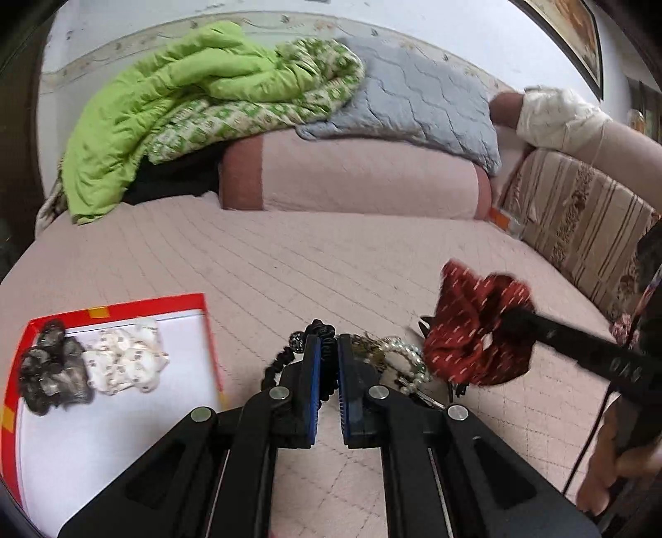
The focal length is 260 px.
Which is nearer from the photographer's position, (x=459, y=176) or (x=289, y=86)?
(x=289, y=86)

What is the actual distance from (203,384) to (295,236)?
1.009 ft

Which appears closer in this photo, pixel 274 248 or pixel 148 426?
pixel 148 426

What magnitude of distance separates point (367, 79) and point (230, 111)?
0.34 m

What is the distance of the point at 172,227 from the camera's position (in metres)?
0.40

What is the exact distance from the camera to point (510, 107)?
0.63 meters

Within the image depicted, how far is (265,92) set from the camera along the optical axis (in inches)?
17.63

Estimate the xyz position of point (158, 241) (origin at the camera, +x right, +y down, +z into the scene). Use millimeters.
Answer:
(-293, -58, 362)

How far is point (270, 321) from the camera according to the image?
0.27 metres

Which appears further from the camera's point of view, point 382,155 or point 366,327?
point 382,155

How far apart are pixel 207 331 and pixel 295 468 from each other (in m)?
0.15

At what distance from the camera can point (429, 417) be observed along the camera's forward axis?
65 millimetres

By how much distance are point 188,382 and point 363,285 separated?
0.25m

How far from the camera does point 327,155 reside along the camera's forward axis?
538 millimetres

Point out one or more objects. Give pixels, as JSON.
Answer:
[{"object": "red-rimmed white tray", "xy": [205, 332]}]

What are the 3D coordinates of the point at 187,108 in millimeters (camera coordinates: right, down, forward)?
(-346, -409, 448)

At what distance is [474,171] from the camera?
65.9 cm

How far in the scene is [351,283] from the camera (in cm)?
35.0
